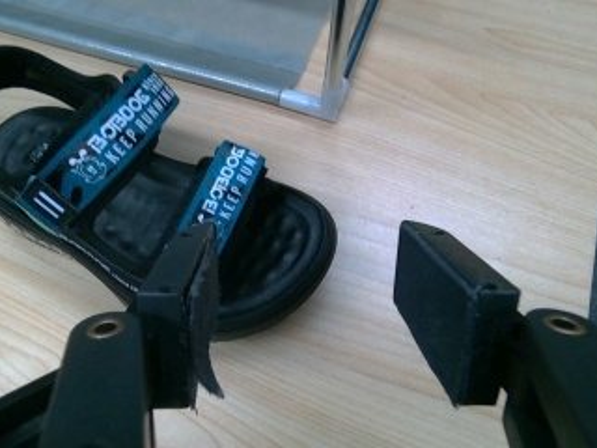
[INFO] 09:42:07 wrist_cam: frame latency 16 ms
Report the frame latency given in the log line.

The frame latency is 16 ms.

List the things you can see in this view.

I can see a sandal, part of a metal frame with grey material, a wood-grain surface and the gripper's two jaws.

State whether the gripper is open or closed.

It is open.

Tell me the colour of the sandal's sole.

The sandal's sole is black.

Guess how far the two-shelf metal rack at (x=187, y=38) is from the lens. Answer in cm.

~26.9 cm

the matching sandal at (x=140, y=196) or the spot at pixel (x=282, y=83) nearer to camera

The matching sandal at (x=140, y=196)

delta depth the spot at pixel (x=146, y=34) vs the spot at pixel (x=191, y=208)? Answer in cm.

~11.6 cm

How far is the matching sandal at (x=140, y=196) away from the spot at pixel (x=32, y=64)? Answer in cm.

~7.3 cm

